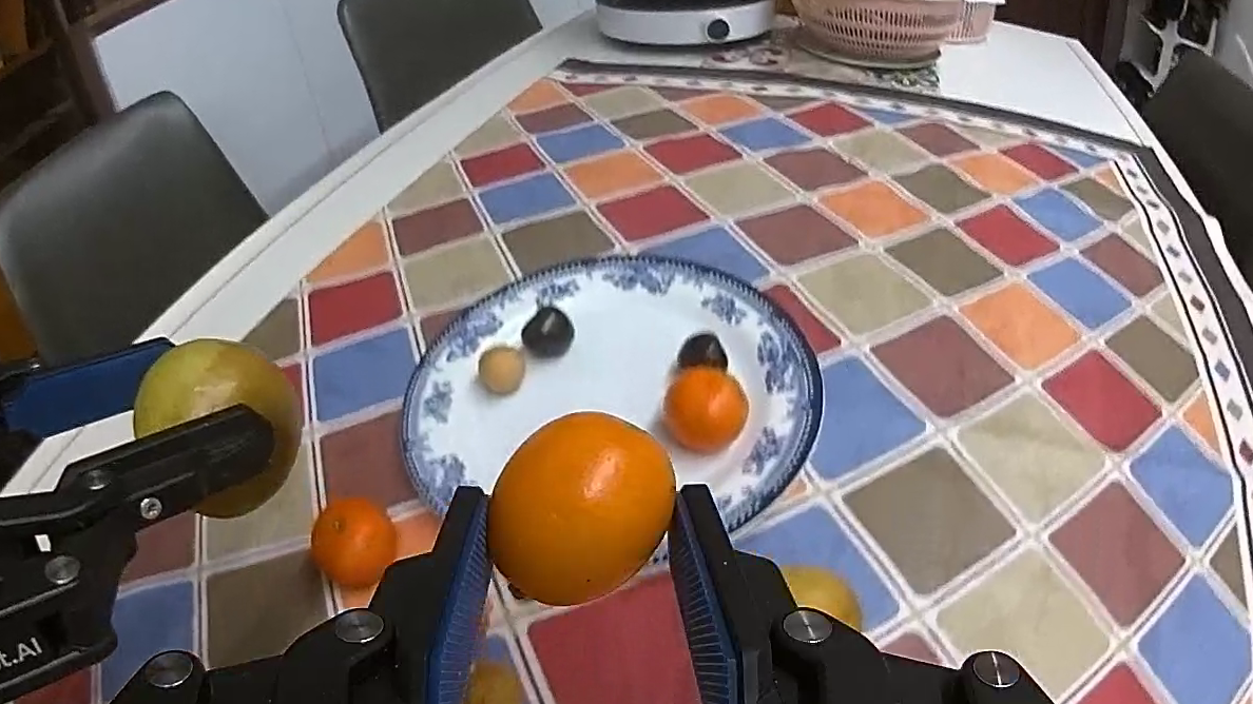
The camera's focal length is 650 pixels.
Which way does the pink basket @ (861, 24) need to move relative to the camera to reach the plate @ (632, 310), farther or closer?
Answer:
closer
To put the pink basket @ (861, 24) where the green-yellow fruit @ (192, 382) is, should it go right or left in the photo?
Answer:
left
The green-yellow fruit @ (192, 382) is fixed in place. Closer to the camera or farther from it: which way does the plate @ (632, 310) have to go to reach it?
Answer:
closer
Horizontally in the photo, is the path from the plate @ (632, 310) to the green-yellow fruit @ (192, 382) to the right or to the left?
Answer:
left
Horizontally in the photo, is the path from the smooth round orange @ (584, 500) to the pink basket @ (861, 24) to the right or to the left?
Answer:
right
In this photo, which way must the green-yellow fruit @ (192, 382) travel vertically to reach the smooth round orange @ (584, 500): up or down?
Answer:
down
